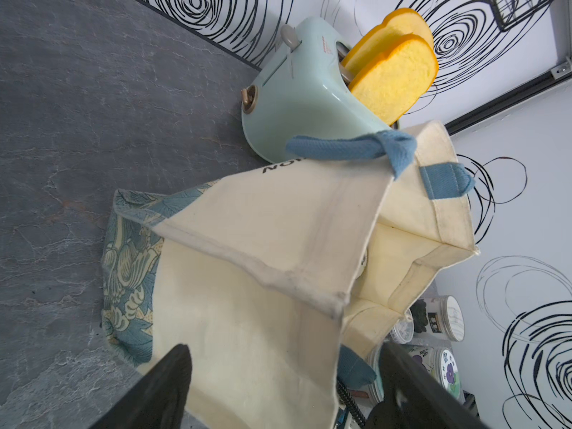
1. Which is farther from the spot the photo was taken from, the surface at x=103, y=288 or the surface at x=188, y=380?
the surface at x=103, y=288
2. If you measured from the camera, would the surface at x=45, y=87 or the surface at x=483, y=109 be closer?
the surface at x=45, y=87
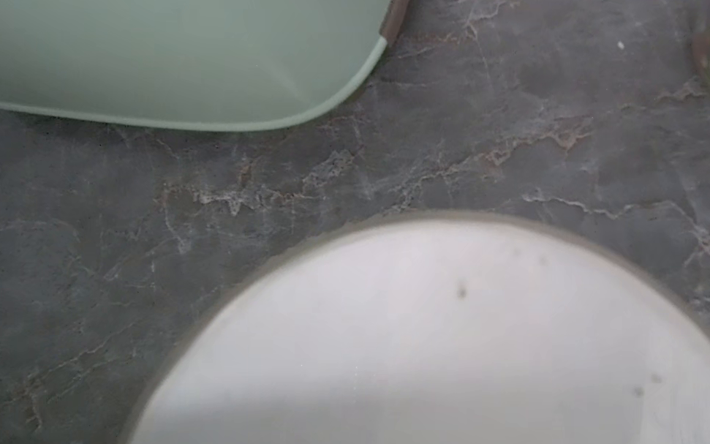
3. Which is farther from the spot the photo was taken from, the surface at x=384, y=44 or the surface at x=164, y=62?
the surface at x=384, y=44
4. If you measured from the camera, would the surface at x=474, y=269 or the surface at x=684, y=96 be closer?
the surface at x=474, y=269
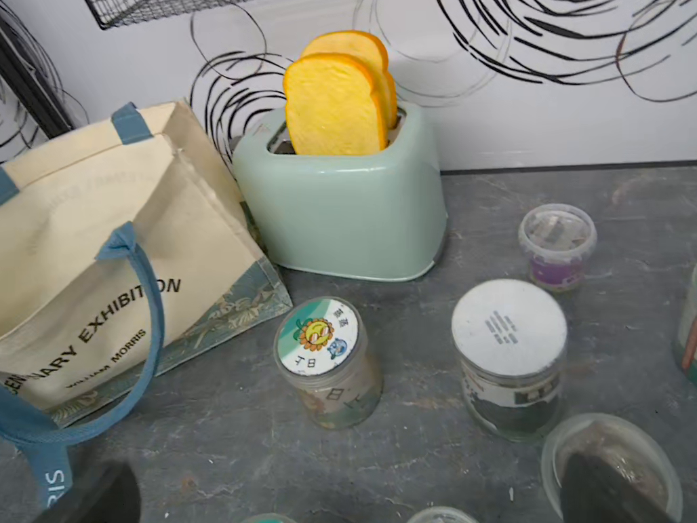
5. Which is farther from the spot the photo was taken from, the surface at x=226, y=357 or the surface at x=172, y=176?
the surface at x=226, y=357
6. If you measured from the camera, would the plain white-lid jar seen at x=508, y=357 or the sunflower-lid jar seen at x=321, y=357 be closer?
the plain white-lid jar
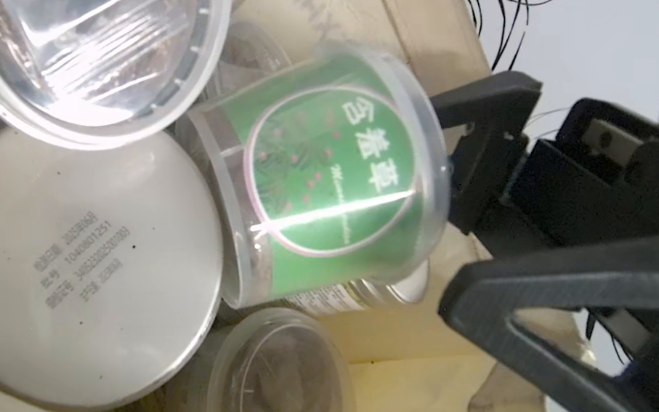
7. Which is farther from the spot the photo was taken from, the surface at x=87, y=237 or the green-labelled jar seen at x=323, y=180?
the green-labelled jar seen at x=323, y=180
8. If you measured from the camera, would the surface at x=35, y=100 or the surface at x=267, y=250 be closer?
the surface at x=35, y=100
